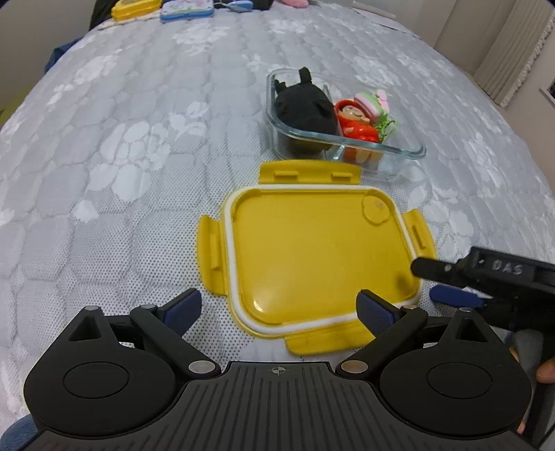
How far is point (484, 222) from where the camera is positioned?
0.997ft

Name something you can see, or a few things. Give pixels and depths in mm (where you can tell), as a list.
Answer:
- red doll (357, 123): 279 mm
- yellow lid (318, 253): 226 mm
- curtain (510, 58)
- black plush toy (305, 107): 246 mm
- clear glass container (413, 151)
- blue tin (187, 10)

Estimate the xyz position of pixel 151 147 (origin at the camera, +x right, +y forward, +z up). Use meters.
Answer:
(-0.145, 0.263, 0.093)

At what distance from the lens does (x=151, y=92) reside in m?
0.316

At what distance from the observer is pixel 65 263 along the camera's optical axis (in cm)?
18.2

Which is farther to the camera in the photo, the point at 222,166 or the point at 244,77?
the point at 244,77

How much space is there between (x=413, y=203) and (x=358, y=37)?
0.639m

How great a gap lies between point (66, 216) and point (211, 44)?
435 mm

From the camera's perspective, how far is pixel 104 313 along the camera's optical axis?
0.170 m

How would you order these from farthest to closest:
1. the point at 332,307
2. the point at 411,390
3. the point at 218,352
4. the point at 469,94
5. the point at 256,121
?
the point at 469,94
the point at 256,121
the point at 332,307
the point at 218,352
the point at 411,390

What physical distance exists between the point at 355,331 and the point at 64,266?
268mm

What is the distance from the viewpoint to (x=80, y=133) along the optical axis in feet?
0.848

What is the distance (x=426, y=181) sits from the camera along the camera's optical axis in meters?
0.314

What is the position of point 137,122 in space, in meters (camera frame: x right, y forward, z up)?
(-0.180, 0.280, 0.136)

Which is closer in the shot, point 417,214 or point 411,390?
point 411,390

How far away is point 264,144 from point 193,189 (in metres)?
0.103

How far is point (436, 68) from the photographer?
2.099 feet

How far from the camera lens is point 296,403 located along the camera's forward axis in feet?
0.159
